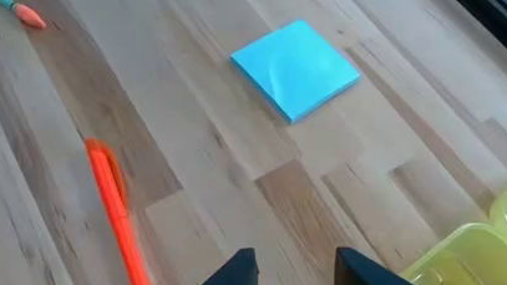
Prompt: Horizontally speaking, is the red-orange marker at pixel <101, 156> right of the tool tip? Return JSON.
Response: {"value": false}

